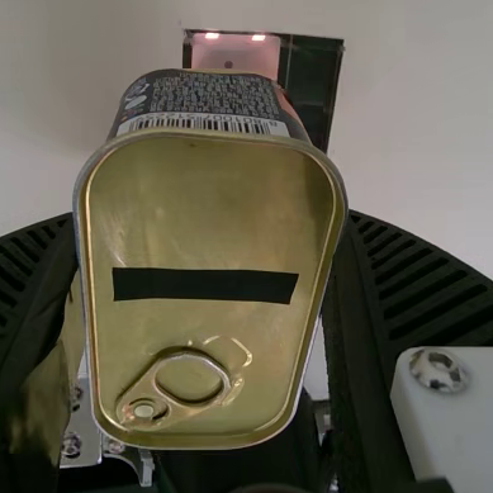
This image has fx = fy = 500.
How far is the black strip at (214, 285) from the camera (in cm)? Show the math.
Real size ≈ 4.0 cm
Edges: (114, 284), (294, 287)
Size in the image = √((294 - 114)² + (287 - 284)²) = 180 px
Depth = focal length · real size / size in the image = 500 · 4.0 / 180 = 11.1 cm
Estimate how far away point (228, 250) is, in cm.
10.8
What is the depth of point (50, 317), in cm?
9.1
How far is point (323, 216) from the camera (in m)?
0.108
